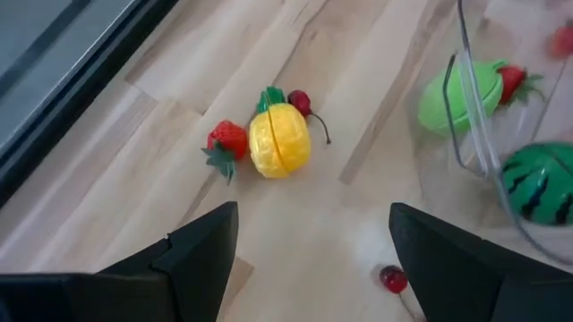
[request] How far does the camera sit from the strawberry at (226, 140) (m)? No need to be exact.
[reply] 0.23 m.
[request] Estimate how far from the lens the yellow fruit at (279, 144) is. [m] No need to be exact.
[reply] The yellow fruit at (279, 144) sits about 0.21 m away.
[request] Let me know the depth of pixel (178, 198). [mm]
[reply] Approximately 242 mm.
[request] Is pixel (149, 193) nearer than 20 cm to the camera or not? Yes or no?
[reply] no
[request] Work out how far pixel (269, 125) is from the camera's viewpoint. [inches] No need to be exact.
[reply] The depth is 8 in.
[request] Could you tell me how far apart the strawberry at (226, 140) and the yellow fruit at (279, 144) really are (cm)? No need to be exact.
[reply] It's about 5 cm.
